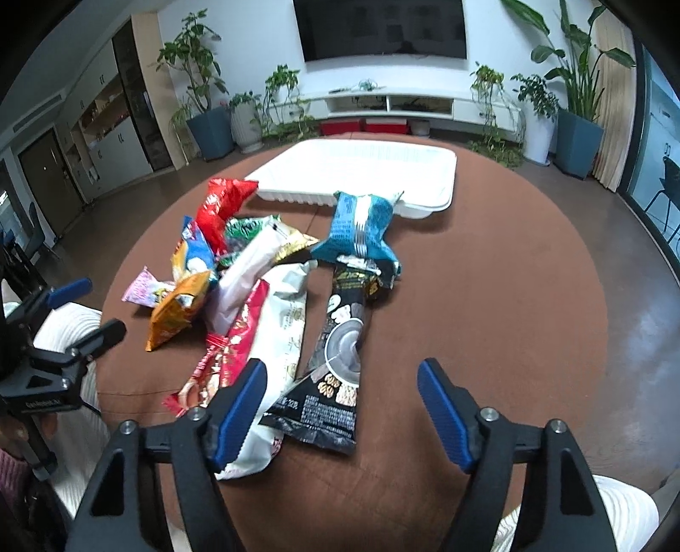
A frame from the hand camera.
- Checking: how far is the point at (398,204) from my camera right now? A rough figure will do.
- approx. 240 mm
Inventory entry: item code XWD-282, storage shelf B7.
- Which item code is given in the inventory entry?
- The item code given is XWD-282.
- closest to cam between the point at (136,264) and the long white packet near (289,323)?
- the long white packet near (289,323)
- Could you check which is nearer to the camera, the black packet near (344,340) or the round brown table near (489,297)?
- the black packet
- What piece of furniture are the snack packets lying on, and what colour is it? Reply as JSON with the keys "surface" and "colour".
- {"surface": "table", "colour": "brown"}
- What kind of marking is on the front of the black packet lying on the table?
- It has a pale, round bowl-like picture and lines of light printed text.
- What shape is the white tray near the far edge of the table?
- The white tray is rectangular with rounded corners.
